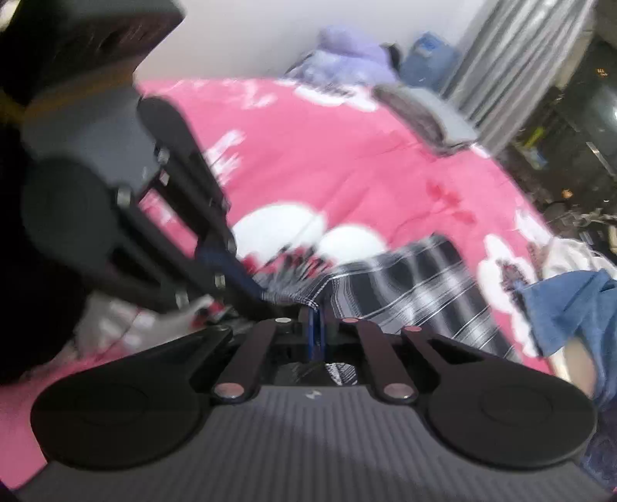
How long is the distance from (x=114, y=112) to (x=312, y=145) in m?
0.305

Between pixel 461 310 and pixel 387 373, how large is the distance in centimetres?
24.6

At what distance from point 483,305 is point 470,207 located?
25.9 cm

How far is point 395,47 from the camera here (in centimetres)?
102.3

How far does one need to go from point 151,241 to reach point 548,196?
3.234 metres

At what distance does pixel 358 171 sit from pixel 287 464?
0.383 metres

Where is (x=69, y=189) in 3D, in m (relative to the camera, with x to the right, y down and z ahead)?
(-0.092, -0.020, 0.078)

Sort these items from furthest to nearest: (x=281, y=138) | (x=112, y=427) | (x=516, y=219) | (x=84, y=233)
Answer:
1. (x=516, y=219)
2. (x=281, y=138)
3. (x=84, y=233)
4. (x=112, y=427)

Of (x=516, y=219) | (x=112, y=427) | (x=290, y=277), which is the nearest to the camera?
(x=112, y=427)

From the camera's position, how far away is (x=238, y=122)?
36.0cm

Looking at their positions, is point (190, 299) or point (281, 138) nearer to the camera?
point (190, 299)

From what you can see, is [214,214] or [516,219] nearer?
[214,214]

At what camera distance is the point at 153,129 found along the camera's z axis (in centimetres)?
13.0

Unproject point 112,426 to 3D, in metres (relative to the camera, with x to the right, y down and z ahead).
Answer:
(-0.039, 0.035, 0.036)

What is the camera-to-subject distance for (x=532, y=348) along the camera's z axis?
0.311m

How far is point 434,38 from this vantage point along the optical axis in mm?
1289

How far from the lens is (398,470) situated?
33 millimetres

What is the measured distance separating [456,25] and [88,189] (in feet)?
7.115

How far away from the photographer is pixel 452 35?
140.1cm

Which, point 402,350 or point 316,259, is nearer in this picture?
point 402,350

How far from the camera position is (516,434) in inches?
1.31

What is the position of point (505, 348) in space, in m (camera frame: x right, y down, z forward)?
(0.220, 0.121, 0.260)

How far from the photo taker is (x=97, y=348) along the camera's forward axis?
6.20 inches
